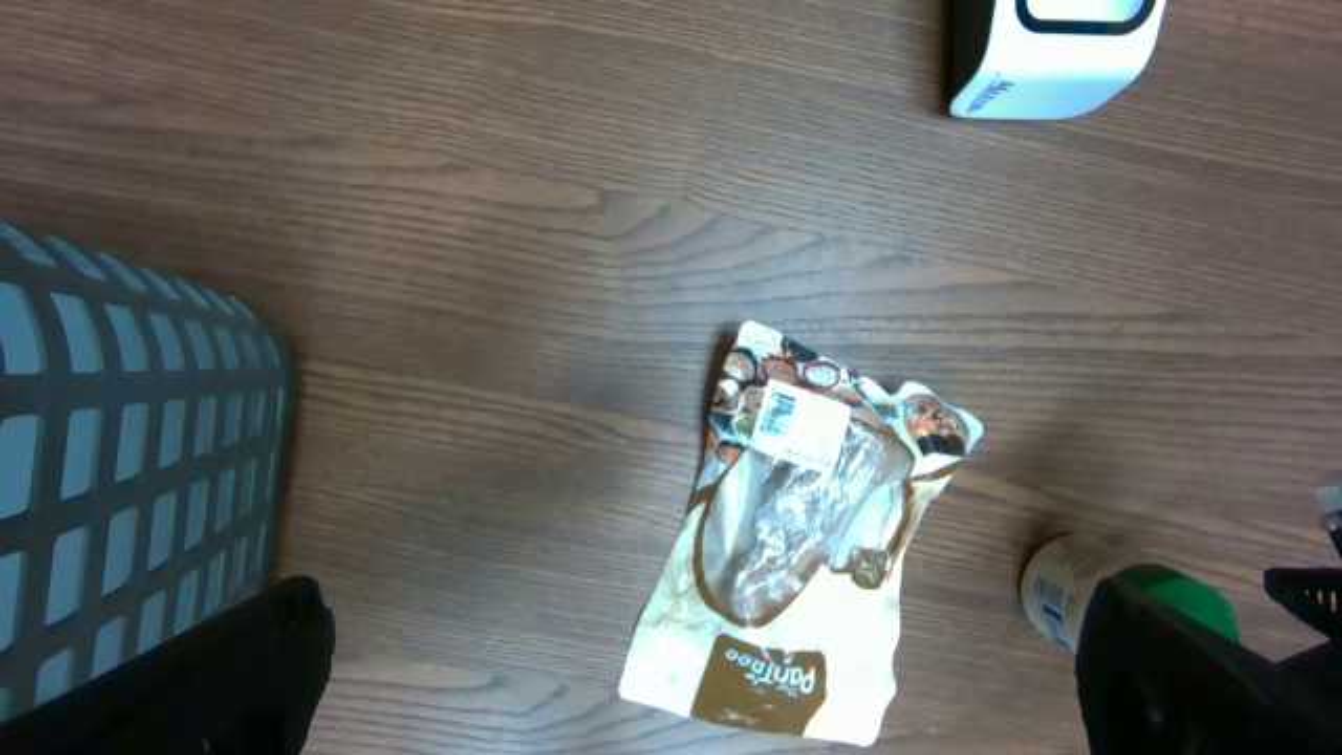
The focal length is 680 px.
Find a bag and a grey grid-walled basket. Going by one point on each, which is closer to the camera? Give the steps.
Bag: pixel (766, 636), depth: about 37.3 cm
Grey grid-walled basket: pixel (147, 378), depth: about 22.2 cm
Depths: 22.2 < 37.3
Closer: grey grid-walled basket
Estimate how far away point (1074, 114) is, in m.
0.392
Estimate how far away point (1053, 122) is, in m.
0.406
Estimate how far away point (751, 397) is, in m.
0.367
